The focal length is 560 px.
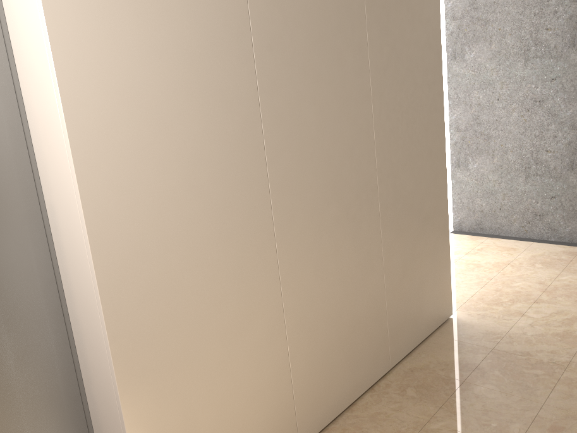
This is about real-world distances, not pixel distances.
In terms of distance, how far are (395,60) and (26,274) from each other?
2.04 metres

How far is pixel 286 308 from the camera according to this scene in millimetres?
2392

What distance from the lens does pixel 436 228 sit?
3413 mm

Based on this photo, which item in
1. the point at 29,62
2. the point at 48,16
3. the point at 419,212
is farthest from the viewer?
the point at 419,212

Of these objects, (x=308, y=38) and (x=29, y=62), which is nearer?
(x=29, y=62)

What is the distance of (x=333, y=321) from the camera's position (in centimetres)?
266

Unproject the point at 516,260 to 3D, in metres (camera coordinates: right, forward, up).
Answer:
(1.86, 4.55, -0.36)

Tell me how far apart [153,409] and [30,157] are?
3.01 ft

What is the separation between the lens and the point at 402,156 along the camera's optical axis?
9.94 feet

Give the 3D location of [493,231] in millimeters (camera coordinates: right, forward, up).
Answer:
(1933, 5259, -143)

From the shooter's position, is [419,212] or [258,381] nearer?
[258,381]

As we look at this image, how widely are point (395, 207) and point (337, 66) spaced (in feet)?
2.89

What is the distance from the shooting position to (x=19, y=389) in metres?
1.74

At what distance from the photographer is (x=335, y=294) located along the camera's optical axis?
2656mm

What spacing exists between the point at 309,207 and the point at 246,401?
0.85m

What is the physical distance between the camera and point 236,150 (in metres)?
2.09

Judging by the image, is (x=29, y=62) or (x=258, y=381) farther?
(x=258, y=381)

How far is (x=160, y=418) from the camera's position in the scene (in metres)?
1.93

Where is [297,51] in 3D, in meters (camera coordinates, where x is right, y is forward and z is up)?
(0.04, 2.31, 0.68)

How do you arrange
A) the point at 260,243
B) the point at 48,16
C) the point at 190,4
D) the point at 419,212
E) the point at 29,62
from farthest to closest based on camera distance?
the point at 419,212 → the point at 260,243 → the point at 190,4 → the point at 29,62 → the point at 48,16

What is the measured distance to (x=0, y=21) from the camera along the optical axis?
64.7 inches

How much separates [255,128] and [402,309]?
1535mm

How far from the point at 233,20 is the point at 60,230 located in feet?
3.13
